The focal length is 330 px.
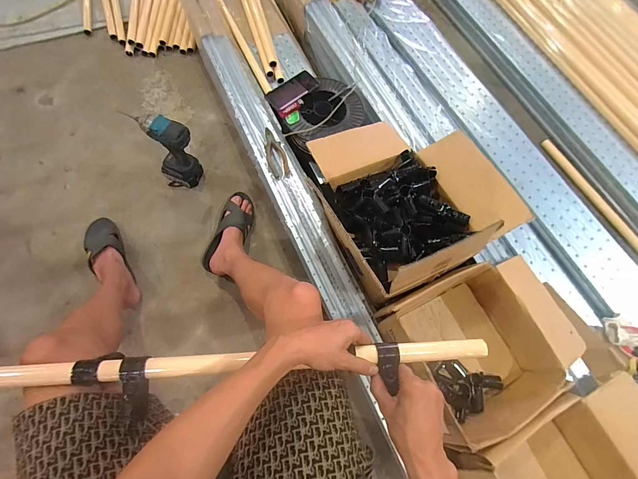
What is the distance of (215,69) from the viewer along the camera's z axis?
3.455 ft

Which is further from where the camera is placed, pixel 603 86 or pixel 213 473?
pixel 603 86

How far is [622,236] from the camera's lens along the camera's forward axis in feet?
3.517

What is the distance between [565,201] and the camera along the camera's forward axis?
1.023 meters

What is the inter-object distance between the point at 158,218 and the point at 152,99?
47.3 cm

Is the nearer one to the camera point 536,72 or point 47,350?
point 47,350

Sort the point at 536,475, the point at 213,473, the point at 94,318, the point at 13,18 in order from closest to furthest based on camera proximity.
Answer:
1. the point at 213,473
2. the point at 94,318
3. the point at 536,475
4. the point at 13,18

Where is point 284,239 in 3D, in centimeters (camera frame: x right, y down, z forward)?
(-10.4, 0.1, 99.2)

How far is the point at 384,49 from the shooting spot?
1.224m

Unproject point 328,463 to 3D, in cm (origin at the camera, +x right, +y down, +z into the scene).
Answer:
(1.2, 27.7, 40.7)

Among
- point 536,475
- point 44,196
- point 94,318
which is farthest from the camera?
point 44,196

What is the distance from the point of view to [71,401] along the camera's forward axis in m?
0.429

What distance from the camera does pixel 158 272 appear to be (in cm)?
94.5

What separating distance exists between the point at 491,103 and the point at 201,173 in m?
1.020

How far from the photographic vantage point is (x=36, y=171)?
1026mm

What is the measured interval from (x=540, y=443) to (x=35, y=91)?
185.1 cm

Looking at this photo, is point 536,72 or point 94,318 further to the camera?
point 536,72

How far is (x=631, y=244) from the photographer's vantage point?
3.499 feet

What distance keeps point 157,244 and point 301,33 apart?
95.2cm

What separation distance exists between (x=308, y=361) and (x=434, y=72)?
117.3 centimetres

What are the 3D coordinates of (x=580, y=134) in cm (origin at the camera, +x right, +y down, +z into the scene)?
(89.1, -35.6, 111.9)

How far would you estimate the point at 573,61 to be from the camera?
1.231 meters

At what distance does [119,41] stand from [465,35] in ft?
4.518
